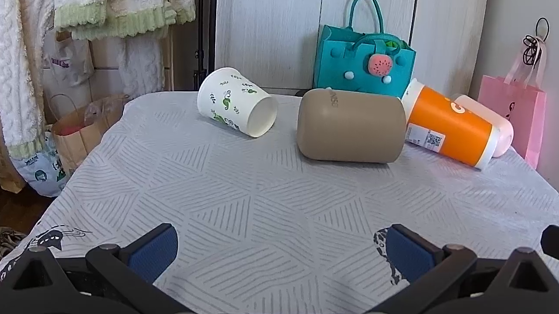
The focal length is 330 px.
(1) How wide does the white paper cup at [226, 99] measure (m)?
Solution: 0.059 metres
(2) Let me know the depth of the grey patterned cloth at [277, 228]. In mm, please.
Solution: 251 millimetres
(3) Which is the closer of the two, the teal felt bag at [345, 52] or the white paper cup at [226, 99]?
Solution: The white paper cup
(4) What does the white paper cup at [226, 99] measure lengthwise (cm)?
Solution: 9.8 centimetres
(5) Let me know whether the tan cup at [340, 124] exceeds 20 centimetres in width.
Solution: No
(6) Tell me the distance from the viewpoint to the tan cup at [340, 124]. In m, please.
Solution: 0.313 metres
